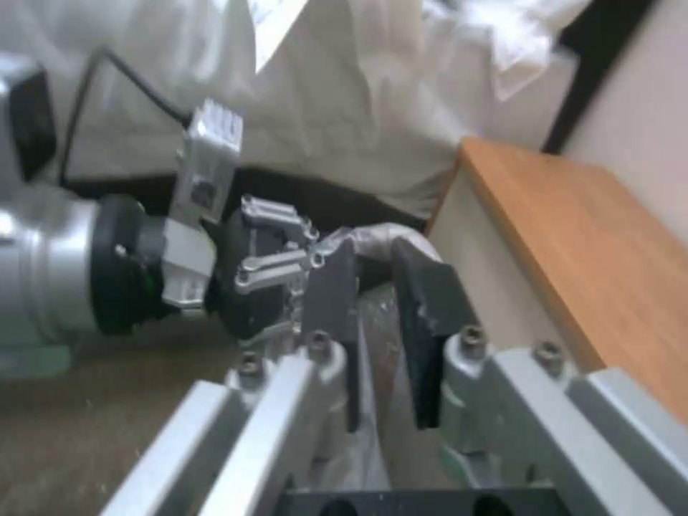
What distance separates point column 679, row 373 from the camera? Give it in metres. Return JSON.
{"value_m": 0.324}
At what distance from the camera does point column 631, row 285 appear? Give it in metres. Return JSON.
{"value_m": 0.403}
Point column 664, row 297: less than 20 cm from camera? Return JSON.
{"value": false}
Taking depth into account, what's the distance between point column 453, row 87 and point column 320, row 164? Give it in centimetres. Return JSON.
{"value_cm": 22.5}
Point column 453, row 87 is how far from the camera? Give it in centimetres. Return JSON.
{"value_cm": 53.7}
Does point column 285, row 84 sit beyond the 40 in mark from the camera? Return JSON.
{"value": false}
